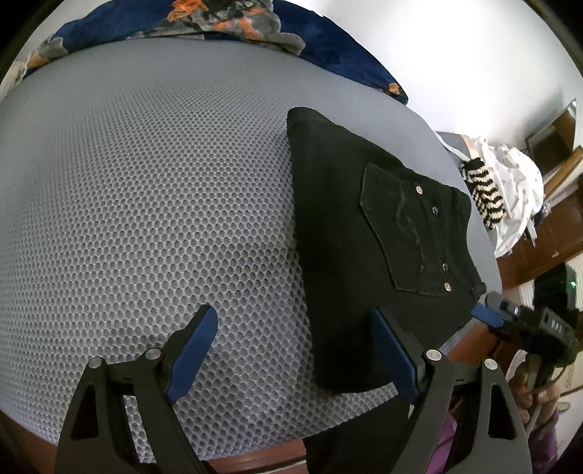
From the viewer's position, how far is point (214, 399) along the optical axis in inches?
4.26

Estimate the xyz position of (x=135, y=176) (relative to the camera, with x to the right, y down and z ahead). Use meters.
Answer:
(-0.123, -0.056, 0.140)

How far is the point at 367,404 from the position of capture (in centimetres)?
14.4

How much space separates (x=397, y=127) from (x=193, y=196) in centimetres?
44.6

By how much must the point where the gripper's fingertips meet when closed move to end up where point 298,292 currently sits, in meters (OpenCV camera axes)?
(0.005, -0.001, 0.032)

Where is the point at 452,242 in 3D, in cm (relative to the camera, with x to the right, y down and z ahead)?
(18.8, -0.5, 21.3)

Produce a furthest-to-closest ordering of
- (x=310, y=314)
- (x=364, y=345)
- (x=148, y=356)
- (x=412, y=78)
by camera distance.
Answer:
(x=412, y=78) > (x=310, y=314) > (x=364, y=345) > (x=148, y=356)

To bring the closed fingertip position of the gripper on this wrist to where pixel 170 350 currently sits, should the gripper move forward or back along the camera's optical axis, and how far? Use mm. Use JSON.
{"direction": "back", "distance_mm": 60}

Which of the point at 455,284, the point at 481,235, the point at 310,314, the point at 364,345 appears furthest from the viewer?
the point at 481,235

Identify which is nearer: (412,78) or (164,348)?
(164,348)

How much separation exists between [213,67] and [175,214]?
0.26 m

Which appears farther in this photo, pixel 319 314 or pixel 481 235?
pixel 481 235

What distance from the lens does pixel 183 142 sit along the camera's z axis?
0.17 m

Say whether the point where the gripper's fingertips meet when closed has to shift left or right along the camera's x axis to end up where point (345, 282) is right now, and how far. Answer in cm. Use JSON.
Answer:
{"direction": "right", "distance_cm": 3.4}

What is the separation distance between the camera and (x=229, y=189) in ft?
0.56

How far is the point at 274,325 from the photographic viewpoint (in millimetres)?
145

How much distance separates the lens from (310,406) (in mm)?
129

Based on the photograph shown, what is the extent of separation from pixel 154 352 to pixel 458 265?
0.923ft

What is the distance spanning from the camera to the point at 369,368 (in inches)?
4.50

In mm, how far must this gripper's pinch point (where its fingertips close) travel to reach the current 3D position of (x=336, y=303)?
28

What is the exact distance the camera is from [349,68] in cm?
38.8

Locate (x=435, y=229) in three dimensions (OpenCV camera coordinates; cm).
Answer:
(15.4, -1.9, 20.3)

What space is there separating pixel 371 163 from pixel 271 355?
0.561ft

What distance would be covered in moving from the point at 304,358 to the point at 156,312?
10.2cm

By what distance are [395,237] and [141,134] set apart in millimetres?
240

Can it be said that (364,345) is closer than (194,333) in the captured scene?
No

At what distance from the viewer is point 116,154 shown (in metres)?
0.14
